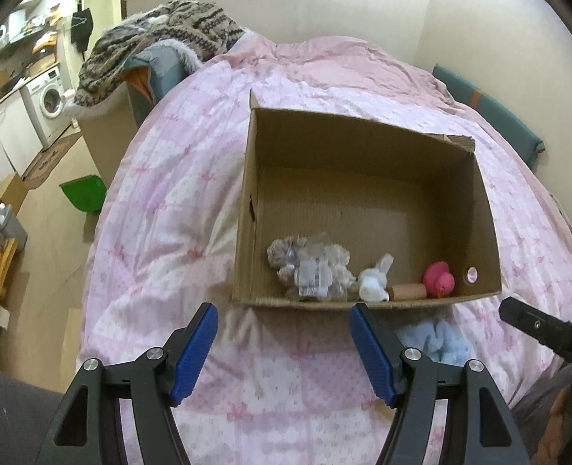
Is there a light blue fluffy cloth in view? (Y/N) Y.
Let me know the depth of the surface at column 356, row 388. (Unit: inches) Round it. 8
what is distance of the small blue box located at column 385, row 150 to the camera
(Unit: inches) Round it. No small blue box in view.
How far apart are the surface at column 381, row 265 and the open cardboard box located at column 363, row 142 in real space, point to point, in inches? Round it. 6
